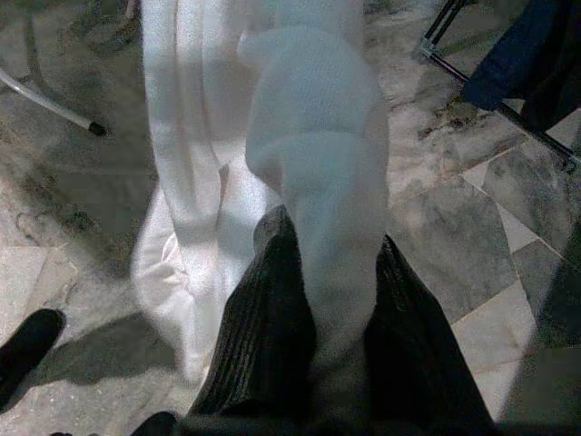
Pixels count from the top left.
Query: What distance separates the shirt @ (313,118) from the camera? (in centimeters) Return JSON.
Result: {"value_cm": 6.4}
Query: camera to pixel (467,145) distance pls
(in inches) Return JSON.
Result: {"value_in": 39.9}
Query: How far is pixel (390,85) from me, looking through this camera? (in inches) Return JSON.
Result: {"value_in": 43.0}
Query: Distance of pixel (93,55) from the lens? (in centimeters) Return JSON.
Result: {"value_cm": 100.8}
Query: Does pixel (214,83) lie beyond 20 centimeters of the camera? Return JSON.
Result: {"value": false}
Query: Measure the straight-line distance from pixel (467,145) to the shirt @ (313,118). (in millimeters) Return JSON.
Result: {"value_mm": 1077}
